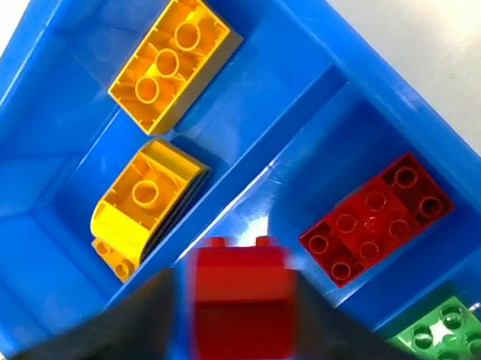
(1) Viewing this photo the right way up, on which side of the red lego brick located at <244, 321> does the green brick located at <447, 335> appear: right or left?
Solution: right
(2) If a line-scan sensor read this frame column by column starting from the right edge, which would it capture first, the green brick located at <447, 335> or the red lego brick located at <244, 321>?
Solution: the green brick
